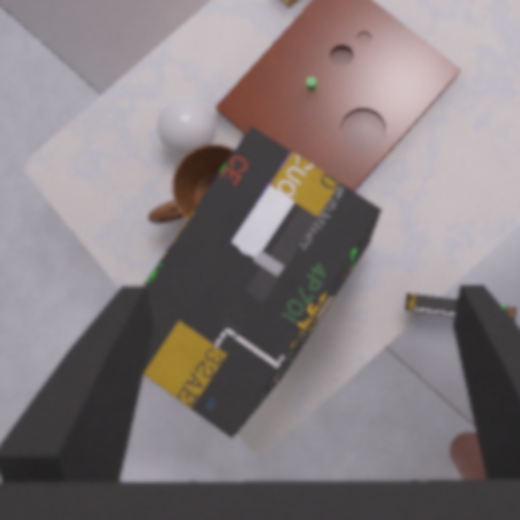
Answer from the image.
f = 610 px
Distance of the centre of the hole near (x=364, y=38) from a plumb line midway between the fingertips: 25 cm
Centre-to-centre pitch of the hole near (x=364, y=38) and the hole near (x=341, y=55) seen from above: 3 cm
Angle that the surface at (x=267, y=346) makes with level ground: 0 deg
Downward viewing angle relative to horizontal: 81 deg
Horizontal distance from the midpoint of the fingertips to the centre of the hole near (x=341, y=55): 23 cm
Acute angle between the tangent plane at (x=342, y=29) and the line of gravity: 90 deg
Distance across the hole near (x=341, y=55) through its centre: 2 cm
